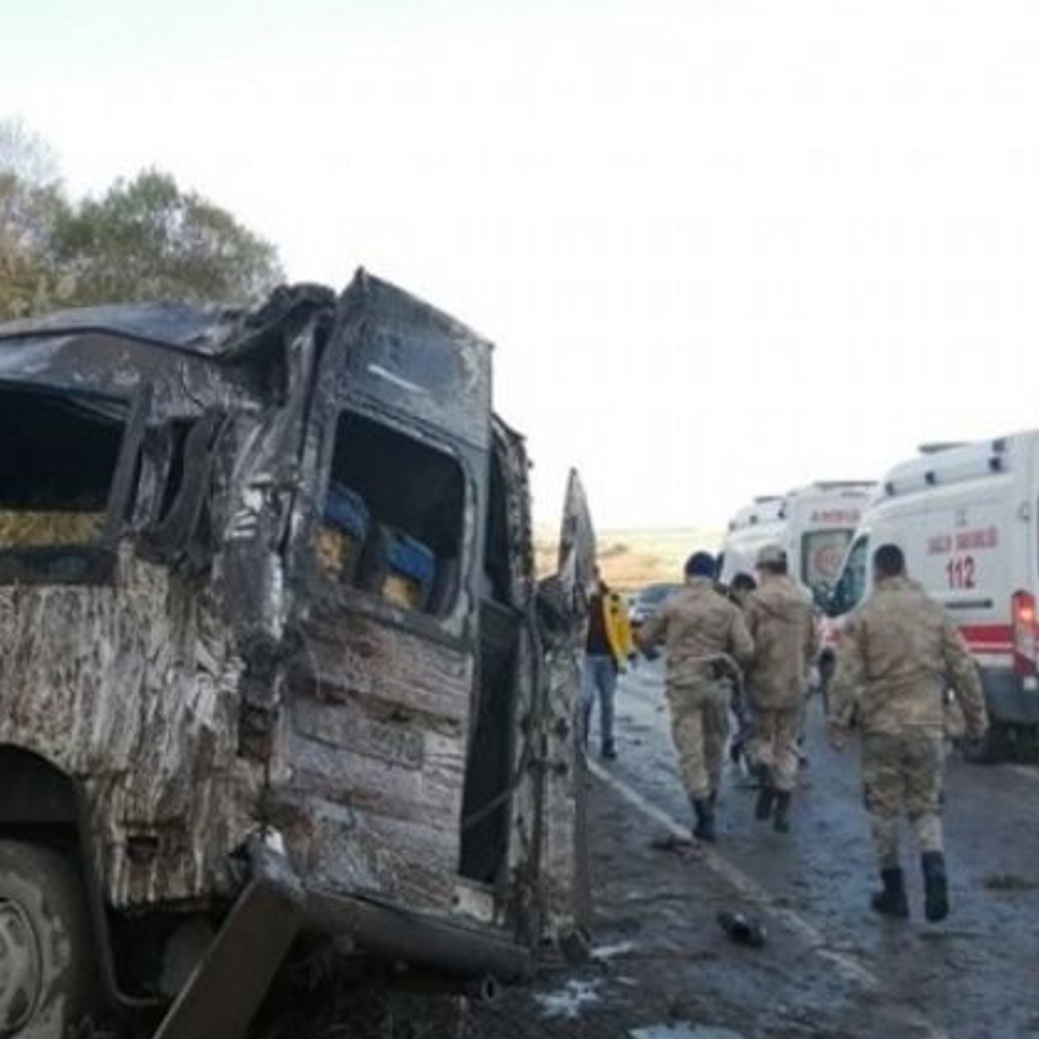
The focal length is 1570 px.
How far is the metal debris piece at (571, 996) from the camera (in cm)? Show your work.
Opposite edges: (540, 1011), (601, 984)
True size ~ 25.2 cm
Apparent size = sqrt((601 - 540)**2 + (1011 - 984)**2) = 67 px
Depth = focal length * true size / apparent size = 1570 * 25.2 / 67 = 590.5 cm
